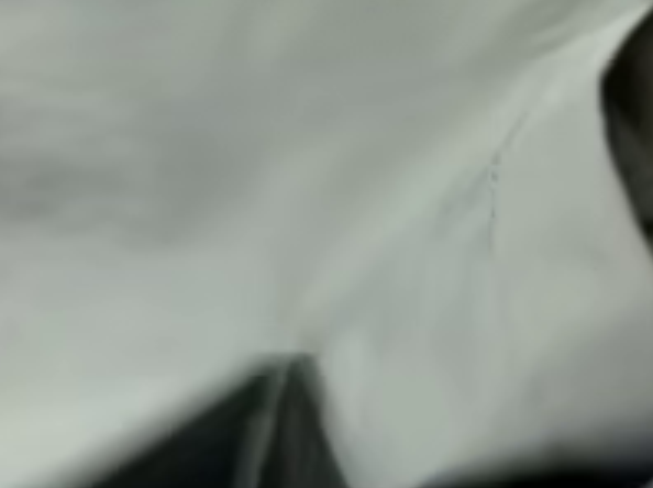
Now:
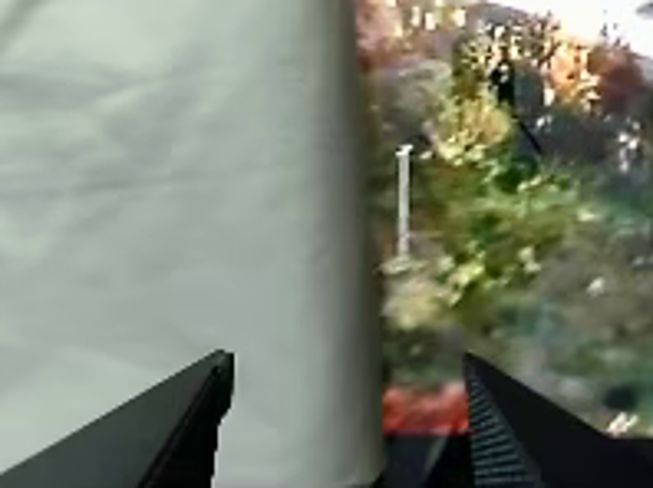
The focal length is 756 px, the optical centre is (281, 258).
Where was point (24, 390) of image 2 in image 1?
out of view
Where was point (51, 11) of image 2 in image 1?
out of view
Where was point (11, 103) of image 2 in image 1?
out of view
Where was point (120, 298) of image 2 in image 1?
out of view
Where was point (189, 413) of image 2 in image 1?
on the gripper
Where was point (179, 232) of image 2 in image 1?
out of view
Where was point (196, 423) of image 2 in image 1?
on the gripper
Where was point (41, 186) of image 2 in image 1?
out of view
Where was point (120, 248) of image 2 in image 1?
out of view
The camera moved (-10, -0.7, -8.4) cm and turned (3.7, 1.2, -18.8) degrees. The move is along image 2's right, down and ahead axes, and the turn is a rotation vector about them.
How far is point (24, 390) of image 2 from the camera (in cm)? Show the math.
Same point in image 1: out of view, so can't triangulate
Depth ≈ 34.2 cm
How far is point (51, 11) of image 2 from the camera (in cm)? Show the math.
Same point in image 1: out of view, so can't triangulate
Depth ≈ 29.9 cm
